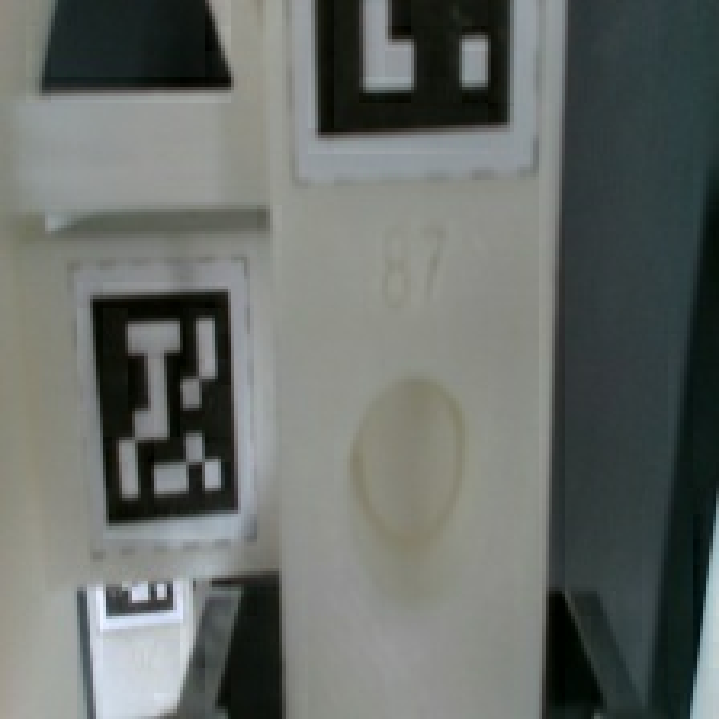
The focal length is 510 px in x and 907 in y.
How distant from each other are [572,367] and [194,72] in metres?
0.143

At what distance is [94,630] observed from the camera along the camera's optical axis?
150 mm

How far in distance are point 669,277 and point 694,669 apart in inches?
3.71

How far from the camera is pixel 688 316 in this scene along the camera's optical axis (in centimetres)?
18.6

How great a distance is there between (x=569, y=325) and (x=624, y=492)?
0.045 meters

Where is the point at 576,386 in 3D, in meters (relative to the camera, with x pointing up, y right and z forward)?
(-0.007, 0.078, 0.186)

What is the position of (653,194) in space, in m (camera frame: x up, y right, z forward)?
(0.032, 0.102, 0.180)

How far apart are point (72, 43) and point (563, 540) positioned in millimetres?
195

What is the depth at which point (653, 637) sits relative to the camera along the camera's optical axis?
0.203m

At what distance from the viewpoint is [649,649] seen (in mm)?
204

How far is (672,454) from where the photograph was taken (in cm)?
19.3

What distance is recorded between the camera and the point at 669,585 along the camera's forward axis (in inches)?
7.89

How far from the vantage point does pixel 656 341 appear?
18.7 cm

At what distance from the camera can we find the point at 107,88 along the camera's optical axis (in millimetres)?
161

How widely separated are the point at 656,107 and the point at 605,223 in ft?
0.090

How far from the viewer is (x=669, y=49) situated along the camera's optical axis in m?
0.173

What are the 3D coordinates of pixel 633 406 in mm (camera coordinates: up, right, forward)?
(-11, 100, 189)

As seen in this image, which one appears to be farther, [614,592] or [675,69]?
[614,592]

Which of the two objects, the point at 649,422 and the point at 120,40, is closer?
the point at 120,40

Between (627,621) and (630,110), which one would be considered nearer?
(630,110)
